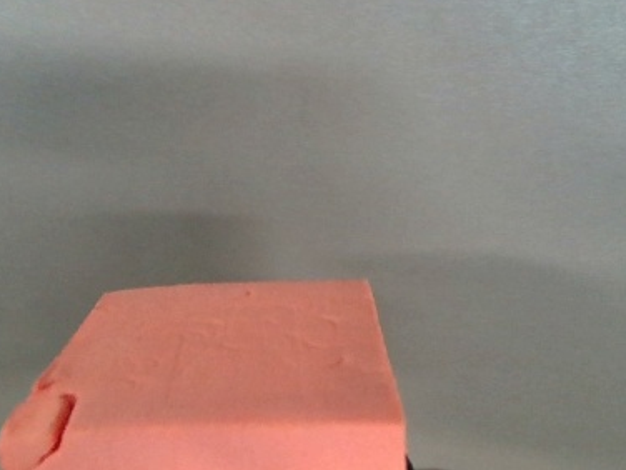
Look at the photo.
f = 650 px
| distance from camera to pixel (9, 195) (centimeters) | 24.1 |
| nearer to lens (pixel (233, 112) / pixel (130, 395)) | pixel (130, 395) |
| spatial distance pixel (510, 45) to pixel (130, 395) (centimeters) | 17.0 |
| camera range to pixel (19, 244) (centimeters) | 24.7 |
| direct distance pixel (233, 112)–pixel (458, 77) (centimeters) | 7.8 |
